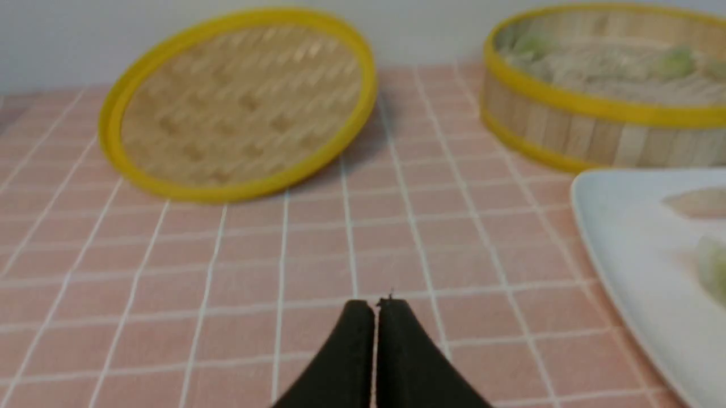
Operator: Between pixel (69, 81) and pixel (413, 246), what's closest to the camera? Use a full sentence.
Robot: Looking at pixel (69, 81) and pixel (413, 246), what sits nearer the lens is pixel (413, 246).
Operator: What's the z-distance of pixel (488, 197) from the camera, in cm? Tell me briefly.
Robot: Along the camera's viewing axis, pixel (488, 197) is 40.2cm out.
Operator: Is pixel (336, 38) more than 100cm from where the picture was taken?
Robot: Nope
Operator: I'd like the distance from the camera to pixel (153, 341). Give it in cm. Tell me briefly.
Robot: The image puts pixel (153, 341) at a depth of 29.3cm.
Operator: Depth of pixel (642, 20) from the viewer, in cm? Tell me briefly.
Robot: Pixel (642, 20) sits 53.6cm from the camera.
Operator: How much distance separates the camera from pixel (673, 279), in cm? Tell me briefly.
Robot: The camera sees pixel (673, 279) at a depth of 32.9cm.
